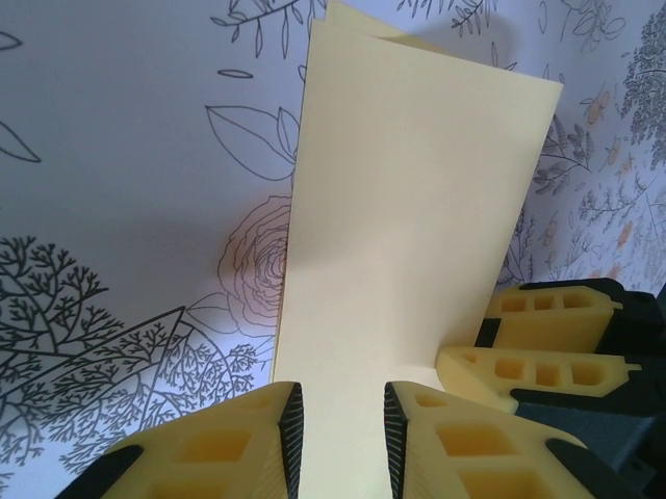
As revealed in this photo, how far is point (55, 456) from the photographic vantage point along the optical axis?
0.088m

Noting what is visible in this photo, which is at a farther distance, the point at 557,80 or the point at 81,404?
the point at 557,80

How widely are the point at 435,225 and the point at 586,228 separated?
6.11 inches

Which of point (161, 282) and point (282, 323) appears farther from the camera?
point (282, 323)

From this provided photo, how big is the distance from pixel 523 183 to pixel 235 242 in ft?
0.362

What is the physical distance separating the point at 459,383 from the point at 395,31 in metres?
0.122

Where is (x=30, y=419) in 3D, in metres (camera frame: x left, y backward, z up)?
(0.063, -0.083, -0.035)

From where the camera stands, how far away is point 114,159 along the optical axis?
7.7 centimetres

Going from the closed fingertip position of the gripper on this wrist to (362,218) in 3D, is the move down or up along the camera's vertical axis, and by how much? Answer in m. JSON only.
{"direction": "up", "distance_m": 0.044}

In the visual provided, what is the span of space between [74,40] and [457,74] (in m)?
0.098

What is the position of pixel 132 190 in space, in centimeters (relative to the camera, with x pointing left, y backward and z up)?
(4.1, -8.1, 1.2)

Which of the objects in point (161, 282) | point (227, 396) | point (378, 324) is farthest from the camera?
point (378, 324)

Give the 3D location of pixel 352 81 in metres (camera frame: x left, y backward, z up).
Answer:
(-0.004, -0.105, 0.044)

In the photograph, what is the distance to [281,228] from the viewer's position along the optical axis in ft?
0.347

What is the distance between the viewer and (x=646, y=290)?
0.399 m

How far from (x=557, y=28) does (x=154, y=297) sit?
172mm

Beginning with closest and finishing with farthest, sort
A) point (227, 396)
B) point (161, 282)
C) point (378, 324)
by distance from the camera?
point (161, 282)
point (227, 396)
point (378, 324)

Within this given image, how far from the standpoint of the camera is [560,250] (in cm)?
22.7

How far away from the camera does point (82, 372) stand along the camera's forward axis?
86 mm

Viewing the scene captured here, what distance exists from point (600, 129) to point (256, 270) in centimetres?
20.3

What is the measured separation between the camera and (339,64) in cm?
10.1

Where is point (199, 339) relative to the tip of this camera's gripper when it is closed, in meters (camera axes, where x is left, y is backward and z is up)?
(0.036, -0.007, 0.012)

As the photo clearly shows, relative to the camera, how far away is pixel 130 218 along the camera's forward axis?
82mm

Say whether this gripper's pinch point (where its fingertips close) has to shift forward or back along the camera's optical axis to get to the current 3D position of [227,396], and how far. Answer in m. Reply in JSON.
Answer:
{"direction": "forward", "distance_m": 0.019}

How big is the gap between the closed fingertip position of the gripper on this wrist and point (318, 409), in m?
0.051

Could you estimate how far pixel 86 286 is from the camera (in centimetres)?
8.1

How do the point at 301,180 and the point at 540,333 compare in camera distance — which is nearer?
the point at 301,180
